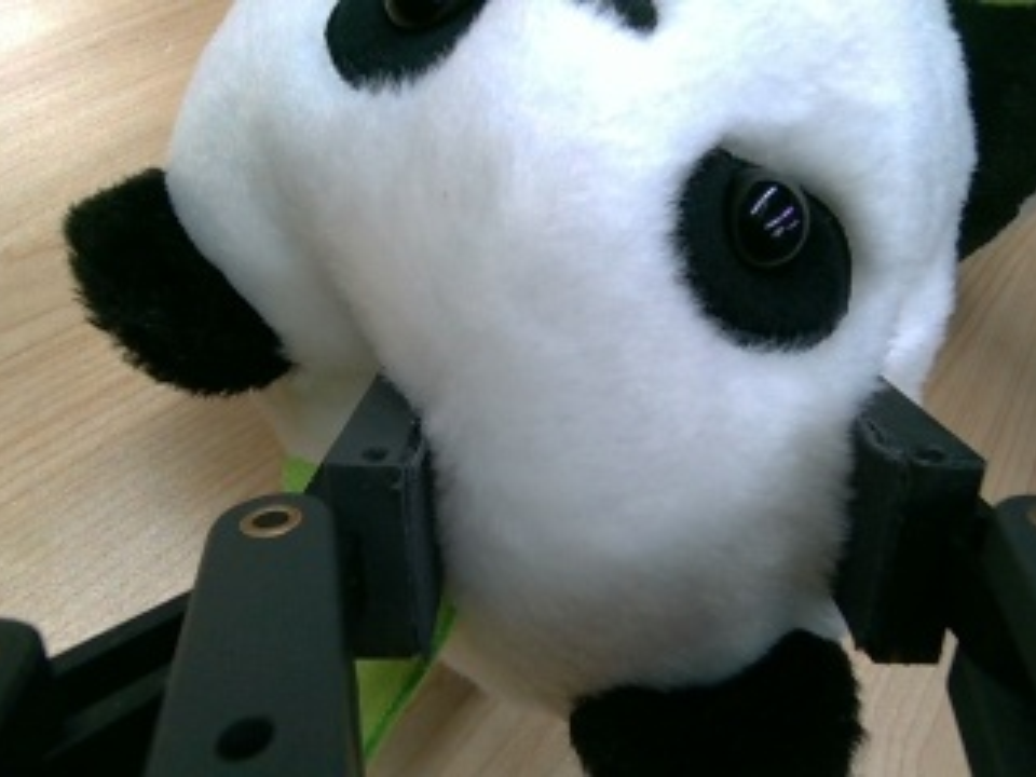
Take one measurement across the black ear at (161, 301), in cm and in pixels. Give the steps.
Real size ~ 1.8 cm
Edge pixels: (113, 336), (213, 265)
Apparent size = sqrt((213 - 113)**2 + (336 - 265)**2) = 123 px
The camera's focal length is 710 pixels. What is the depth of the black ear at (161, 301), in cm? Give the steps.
Distance = focal length * real size / apparent size = 710 * 1.8 / 123 = 10.4 cm
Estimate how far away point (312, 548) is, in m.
0.065
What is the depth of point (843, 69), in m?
0.078
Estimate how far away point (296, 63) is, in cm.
9.0
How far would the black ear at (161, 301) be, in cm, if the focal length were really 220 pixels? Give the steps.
Distance = focal length * real size / apparent size = 220 * 1.8 / 123 = 3.2 cm
